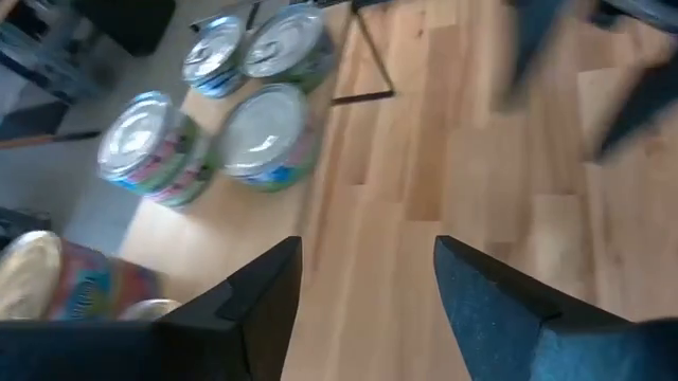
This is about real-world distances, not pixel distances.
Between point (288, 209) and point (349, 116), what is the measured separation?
25.3cm

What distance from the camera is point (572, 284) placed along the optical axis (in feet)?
0.939

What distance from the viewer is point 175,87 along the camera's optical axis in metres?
2.487

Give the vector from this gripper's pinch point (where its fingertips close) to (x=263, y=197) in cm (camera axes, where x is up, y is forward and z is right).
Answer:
(1.6, 16.9, -7.3)

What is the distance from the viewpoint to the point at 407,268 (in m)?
0.353

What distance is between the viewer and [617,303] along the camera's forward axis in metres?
0.268

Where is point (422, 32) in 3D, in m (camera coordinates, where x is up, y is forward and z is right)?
(0.232, 0.489, 0.116)

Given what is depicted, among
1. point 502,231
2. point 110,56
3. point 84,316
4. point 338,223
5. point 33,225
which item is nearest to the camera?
point 84,316

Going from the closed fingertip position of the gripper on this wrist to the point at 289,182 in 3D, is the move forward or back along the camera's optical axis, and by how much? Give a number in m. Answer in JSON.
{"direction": "forward", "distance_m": 0.158}

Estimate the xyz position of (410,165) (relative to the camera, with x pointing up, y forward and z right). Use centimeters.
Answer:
(3.3, 40.3, 8.1)

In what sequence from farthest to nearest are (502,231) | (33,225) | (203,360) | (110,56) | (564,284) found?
(110,56), (33,225), (502,231), (564,284), (203,360)

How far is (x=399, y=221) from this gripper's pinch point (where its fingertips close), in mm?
275

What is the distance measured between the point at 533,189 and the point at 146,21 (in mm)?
3385

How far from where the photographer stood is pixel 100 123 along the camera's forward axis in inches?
108.45

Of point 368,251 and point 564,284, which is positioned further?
point 368,251

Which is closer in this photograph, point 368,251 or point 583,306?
point 583,306

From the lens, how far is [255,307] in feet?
0.210

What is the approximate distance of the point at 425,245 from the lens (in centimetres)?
35.6

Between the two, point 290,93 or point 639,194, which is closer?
point 290,93

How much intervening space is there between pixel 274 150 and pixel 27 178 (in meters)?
3.714

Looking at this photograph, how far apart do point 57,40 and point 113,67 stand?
502 mm

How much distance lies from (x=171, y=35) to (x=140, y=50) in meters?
0.300

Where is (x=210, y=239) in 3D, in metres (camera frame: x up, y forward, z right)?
(-0.038, 0.284, -0.108)

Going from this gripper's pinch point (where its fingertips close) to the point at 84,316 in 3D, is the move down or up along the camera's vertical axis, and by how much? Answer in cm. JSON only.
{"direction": "down", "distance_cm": 6.2}

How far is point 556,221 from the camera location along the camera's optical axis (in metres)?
0.312

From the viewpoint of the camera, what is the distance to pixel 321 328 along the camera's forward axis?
0.365 metres

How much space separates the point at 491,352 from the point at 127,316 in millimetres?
258
